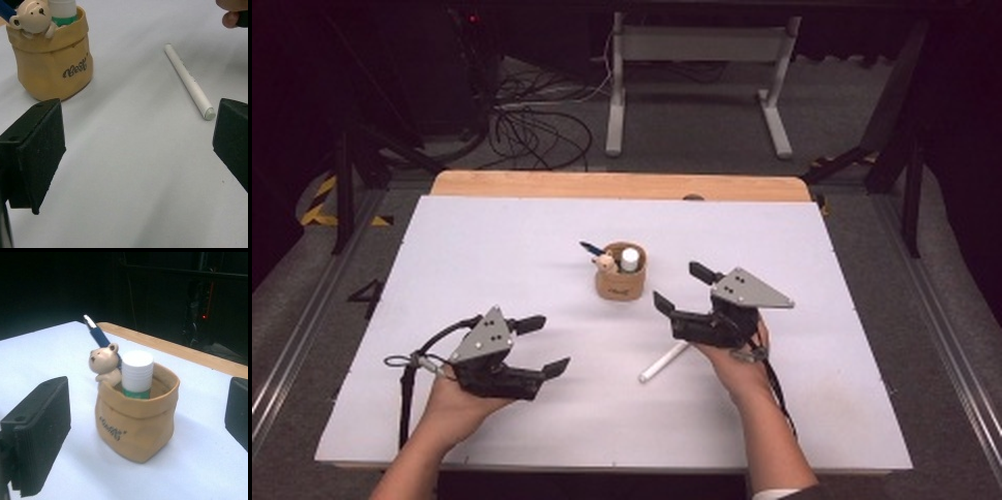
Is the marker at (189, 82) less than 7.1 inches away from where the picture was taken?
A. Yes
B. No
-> B.
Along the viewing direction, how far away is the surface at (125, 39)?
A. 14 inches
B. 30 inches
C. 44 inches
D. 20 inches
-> A.
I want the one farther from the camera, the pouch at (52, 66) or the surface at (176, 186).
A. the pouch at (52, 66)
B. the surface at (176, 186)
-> A.
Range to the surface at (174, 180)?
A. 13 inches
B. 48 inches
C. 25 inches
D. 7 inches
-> D.
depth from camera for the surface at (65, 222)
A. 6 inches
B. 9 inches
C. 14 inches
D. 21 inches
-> A.
